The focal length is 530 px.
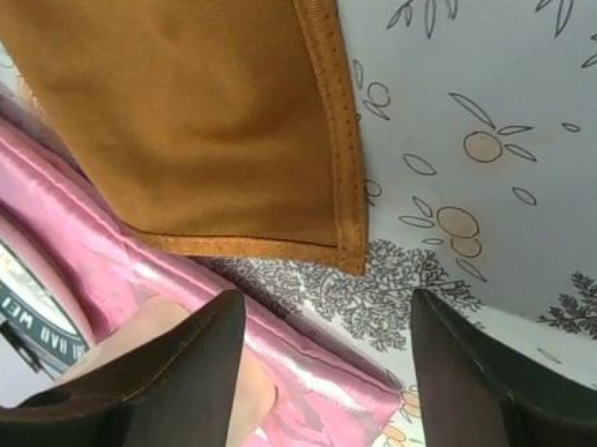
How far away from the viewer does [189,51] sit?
0.143 m

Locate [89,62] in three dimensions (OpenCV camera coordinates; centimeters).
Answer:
(-6.4, -4.9, 16.7)

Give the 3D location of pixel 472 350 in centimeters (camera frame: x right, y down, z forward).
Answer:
(3.2, 2.3, 9.5)

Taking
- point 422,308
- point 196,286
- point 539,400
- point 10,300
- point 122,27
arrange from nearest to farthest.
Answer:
point 539,400
point 422,308
point 122,27
point 196,286
point 10,300

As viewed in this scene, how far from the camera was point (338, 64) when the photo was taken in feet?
0.399

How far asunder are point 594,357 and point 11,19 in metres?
0.197

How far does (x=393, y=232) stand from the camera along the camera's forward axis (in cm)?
14.8

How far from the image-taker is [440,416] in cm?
10.6

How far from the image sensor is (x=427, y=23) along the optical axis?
0.104m

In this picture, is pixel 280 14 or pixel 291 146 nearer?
pixel 280 14

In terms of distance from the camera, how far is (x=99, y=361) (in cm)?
23.0

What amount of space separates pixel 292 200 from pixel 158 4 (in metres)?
0.062

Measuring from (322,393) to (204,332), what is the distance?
10.2 cm

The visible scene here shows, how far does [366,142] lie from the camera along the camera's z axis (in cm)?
13.3

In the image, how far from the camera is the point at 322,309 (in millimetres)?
197

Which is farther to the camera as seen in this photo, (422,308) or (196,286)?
(196,286)

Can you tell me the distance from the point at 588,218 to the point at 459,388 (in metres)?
0.048

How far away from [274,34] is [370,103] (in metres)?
0.027

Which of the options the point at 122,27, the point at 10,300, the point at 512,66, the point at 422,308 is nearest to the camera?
the point at 512,66

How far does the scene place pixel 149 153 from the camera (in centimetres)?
17.0

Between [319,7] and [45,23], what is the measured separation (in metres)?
0.098

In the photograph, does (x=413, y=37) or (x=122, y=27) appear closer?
(x=413, y=37)

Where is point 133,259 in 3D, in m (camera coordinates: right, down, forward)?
(-0.064, 0.014, 0.209)
